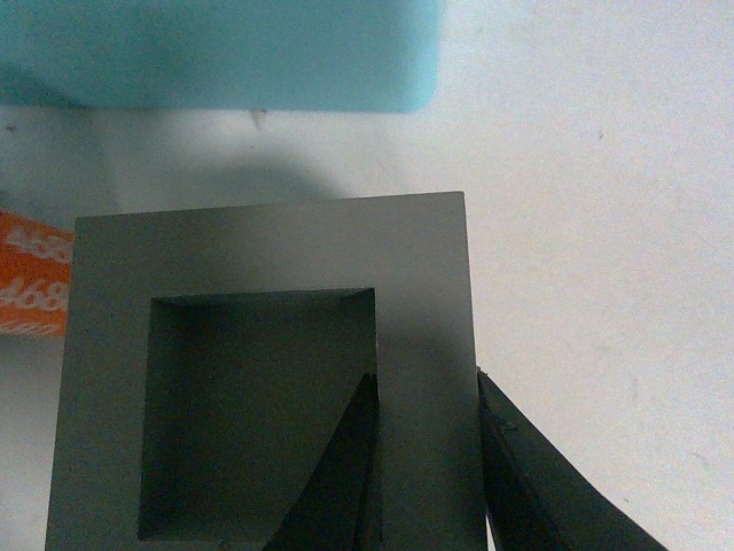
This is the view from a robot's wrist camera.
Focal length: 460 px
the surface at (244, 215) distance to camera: 100 mm
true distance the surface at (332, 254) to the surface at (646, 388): 147 mm
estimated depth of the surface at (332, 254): 96 mm
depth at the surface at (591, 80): 201 mm
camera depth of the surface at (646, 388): 175 mm
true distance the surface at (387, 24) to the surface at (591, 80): 116 mm
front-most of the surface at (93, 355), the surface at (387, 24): The surface at (93, 355)
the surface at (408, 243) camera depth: 96 mm
